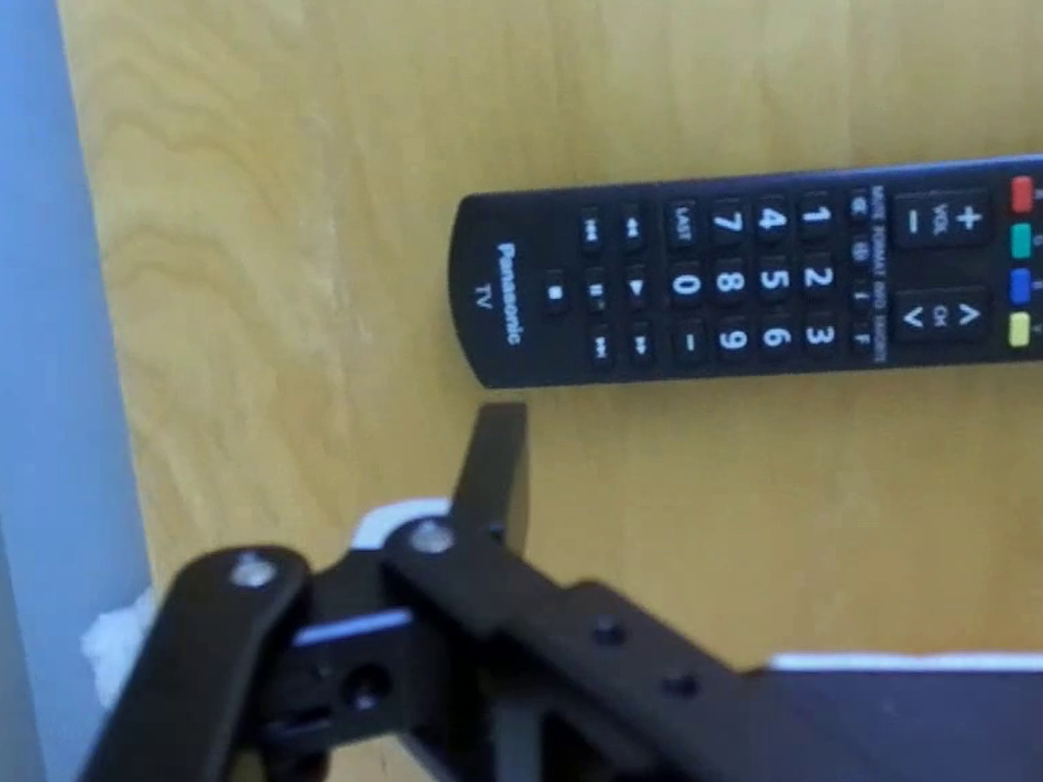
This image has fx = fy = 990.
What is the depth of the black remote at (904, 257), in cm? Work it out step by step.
Actual size ≈ 4.9 cm
Opposite edges: (898, 167), (912, 366)
Apparent size = √((912 - 898)² + (366 - 167)²) = 199 px
Distance = focal length × actual size / apparent size = 990 × 4.9 / 199 = 24.4 cm
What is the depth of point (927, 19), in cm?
25.2
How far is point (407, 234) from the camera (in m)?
0.274
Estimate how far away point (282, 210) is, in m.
0.274
